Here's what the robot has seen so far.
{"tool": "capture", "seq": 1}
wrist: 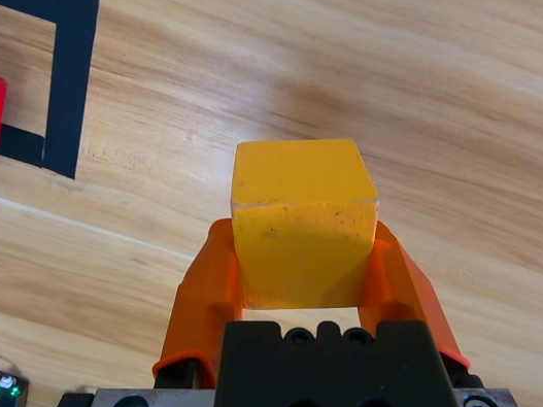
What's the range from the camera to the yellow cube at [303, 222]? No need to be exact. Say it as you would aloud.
Eleven centimetres.
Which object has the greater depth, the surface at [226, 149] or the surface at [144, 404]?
The surface at [226, 149].
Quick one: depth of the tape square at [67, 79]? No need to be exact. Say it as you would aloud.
Twenty-two centimetres.
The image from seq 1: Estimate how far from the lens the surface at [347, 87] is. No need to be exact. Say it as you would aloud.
Twenty-one centimetres.
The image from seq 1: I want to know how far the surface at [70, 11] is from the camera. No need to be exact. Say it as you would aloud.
Twenty-one centimetres.
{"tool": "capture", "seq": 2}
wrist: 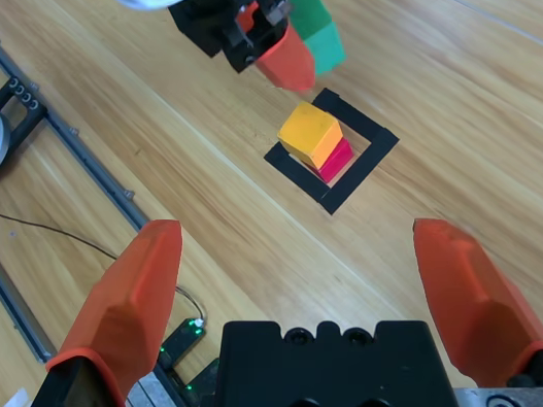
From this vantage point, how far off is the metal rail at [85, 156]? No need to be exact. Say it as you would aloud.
Fifty-one centimetres.
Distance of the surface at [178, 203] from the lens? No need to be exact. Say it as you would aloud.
Forty-seven centimetres.
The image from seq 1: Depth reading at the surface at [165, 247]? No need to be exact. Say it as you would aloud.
Twenty-six centimetres.
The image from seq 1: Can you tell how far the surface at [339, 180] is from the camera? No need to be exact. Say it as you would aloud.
Eleven centimetres.
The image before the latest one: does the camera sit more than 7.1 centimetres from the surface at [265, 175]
Yes.
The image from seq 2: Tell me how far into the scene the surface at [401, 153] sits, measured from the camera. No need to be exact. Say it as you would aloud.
Forty centimetres.
